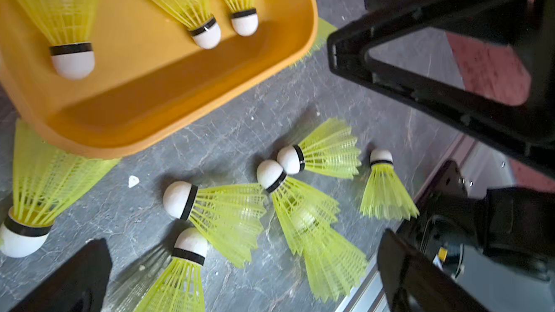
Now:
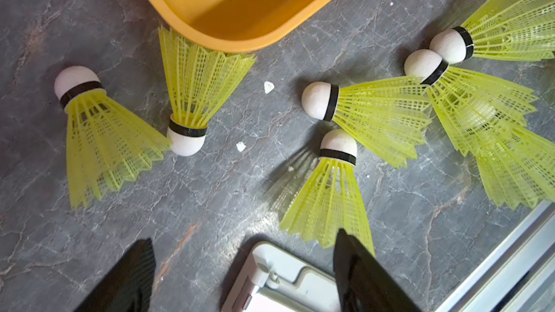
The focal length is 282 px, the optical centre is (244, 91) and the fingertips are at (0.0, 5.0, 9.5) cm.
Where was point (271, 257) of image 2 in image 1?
out of view
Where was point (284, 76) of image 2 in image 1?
[151, 171]
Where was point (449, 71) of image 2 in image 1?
[286, 181]
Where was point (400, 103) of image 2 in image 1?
[243, 210]
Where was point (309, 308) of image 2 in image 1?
out of view
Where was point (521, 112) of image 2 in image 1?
[328, 222]
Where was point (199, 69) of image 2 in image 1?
[54, 167]
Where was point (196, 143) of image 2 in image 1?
[35, 243]
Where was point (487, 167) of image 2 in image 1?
[309, 264]
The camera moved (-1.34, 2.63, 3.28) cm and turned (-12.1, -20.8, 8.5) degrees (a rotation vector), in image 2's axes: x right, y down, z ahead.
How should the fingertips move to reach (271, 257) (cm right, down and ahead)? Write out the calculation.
In image 1: out of view, so can't triangulate
Depth by eye ≈ 21.3 cm
Right of the camera ≈ 2.0 cm
Down from the camera ≈ 11.7 cm
Offset = (right, down, depth) - fingertips = (2.0, 11.7, 21.3) - (0.0, 5.0, 9.5) = (2.0, 6.7, 11.8) cm
Between the fingers? no
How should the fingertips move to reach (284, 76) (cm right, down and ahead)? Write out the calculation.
In image 1: (151, 171)
Lens distortion: small, but non-square pixels can throw off triangulation
Depth by eye ≈ 22.5 cm
Right of the camera = (x - centre x) * depth / focal length = (284 - 244) * 22.5 / 282 = 3.2 cm
Down from the camera = (y - centre y) * depth / focal length = (76 - 91) * 22.5 / 282 = -1.2 cm
Offset = (right, down, depth) - fingertips = (3.2, -1.2, 22.5) - (0.0, 5.0, 9.5) = (3.2, -6.2, 13.0) cm
Between the fingers? no
